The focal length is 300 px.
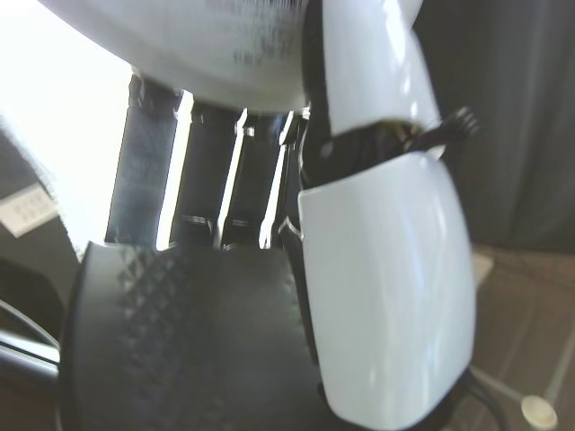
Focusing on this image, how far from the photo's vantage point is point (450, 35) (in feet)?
2.309

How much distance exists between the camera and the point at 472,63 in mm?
717

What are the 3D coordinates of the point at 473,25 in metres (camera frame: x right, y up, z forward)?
(0.409, 0.489, 0.673)

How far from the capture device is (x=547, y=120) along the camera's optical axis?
71.8 cm

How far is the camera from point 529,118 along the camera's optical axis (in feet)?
2.407

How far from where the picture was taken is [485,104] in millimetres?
758

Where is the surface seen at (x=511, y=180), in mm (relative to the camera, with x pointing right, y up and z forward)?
(616, 163, 847)

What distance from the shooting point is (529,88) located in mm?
695

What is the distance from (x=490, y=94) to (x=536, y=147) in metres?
0.189

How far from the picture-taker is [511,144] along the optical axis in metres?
0.788

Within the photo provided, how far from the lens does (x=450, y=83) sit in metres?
0.764

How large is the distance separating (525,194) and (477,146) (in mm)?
205

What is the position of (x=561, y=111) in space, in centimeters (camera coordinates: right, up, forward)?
(63.3, 30.0, 69.3)

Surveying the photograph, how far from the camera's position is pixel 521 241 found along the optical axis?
95.4 centimetres
